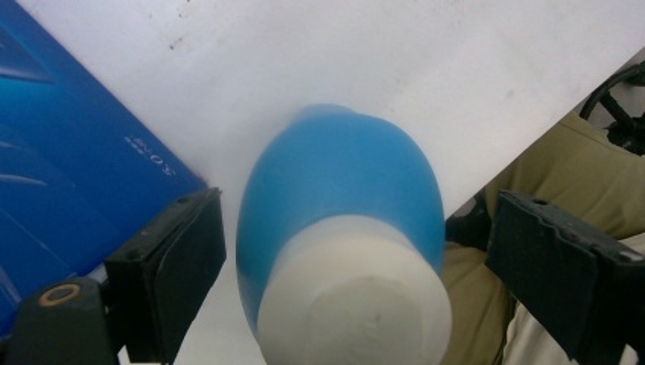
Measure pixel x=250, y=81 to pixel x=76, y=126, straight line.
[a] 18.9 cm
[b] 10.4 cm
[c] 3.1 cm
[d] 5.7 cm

[b] 10.4 cm

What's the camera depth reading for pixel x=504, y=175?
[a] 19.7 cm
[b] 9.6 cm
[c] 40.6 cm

[c] 40.6 cm

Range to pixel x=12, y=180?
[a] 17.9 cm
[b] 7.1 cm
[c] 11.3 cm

[c] 11.3 cm

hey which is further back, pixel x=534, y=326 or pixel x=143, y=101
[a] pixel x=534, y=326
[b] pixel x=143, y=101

[a] pixel x=534, y=326

